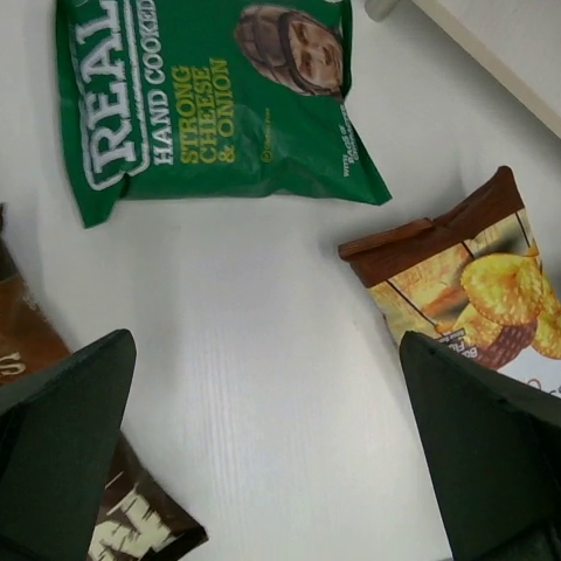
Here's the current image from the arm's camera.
**How should I move, left or right, to get my gripper in line with the green bag seen at x=195, y=98? Tell me briefly.**
From what I can see, left.

**How far in front of the tool tip does the green bag seen at x=195, y=98 sit along the gripper's axis, ignoring sideways offset? Tell me briefly.**
8.2 inches ahead.

